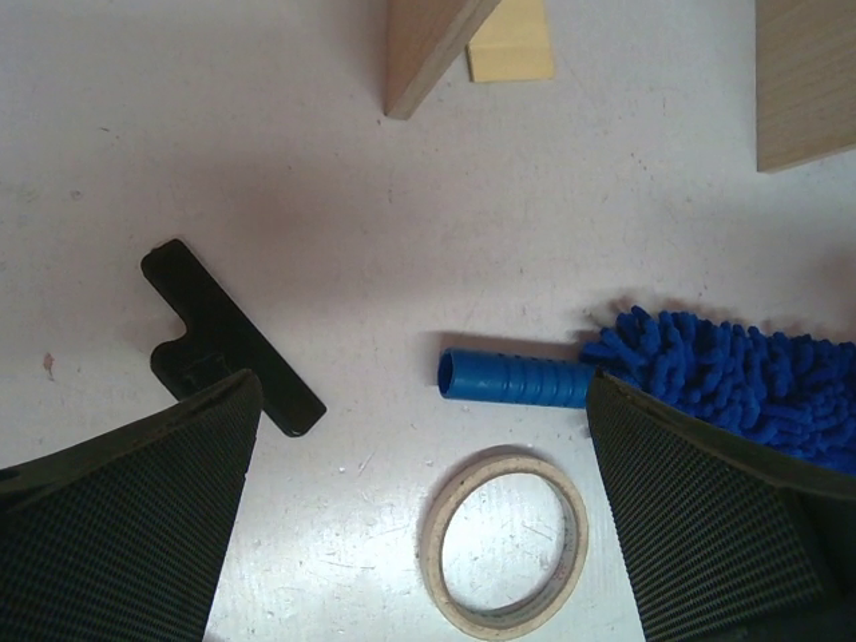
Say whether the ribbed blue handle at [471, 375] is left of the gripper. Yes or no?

no

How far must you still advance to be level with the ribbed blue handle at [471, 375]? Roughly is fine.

56 millimetres in the pointing direction.

